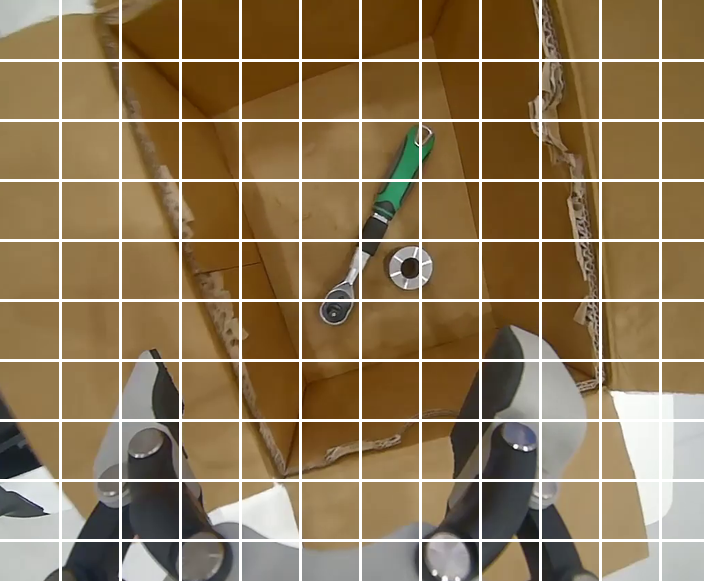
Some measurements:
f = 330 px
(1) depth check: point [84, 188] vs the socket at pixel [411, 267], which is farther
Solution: The socket at pixel [411, 267].
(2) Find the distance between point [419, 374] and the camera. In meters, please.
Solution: Roughly 0.314 metres.
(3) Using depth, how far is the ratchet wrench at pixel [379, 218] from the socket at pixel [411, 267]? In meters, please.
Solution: Roughly 0.058 metres.
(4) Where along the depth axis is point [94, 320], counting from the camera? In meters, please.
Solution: Roughly 0.178 metres.
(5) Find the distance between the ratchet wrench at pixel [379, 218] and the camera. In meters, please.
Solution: Roughly 0.329 metres.
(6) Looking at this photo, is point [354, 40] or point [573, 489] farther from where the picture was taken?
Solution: Point [354, 40].
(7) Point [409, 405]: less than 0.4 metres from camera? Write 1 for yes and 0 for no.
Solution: 1
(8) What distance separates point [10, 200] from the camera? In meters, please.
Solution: Roughly 0.168 metres.
